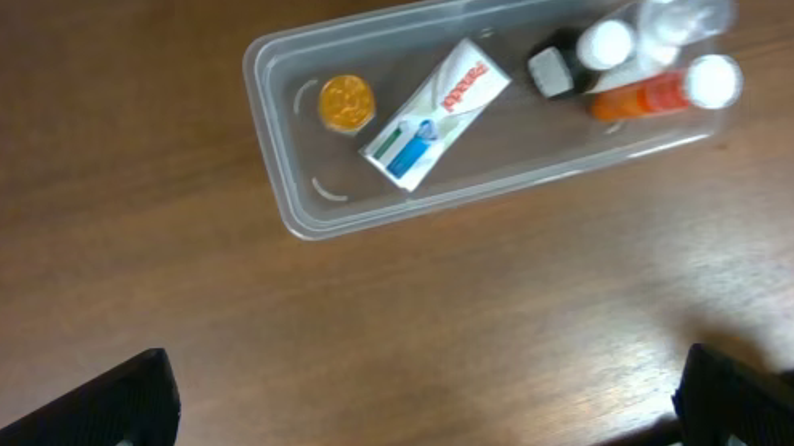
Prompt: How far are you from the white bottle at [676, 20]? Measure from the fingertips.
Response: 32.8 centimeters.

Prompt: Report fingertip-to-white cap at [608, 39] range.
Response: 30.8 centimeters.

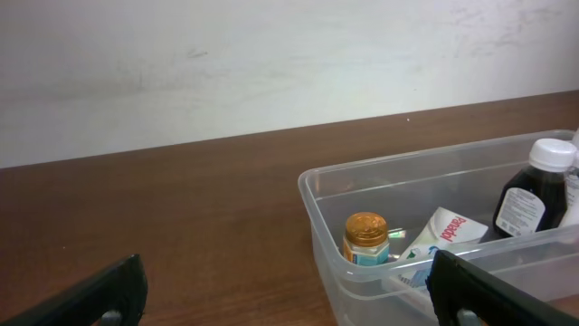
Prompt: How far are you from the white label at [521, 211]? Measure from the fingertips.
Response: 31.3 centimeters.

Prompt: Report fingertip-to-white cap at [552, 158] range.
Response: 29.6 centimeters.

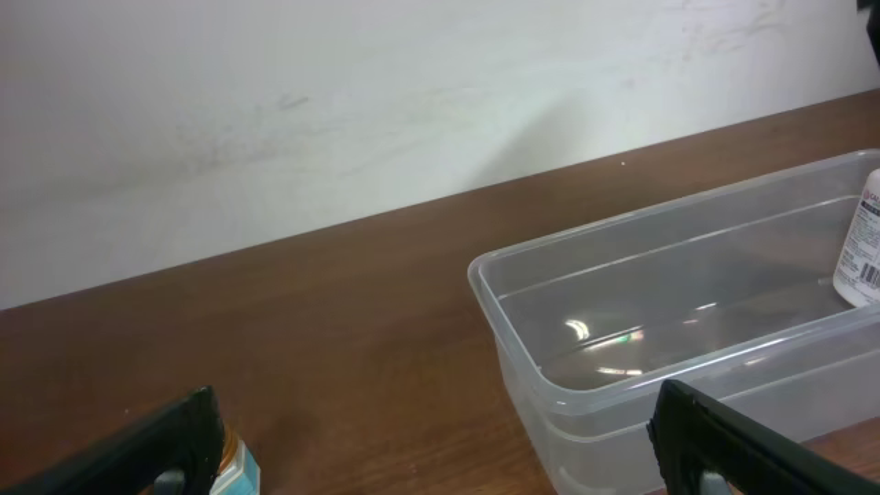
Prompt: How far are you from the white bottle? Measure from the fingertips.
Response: 37.7 centimeters.

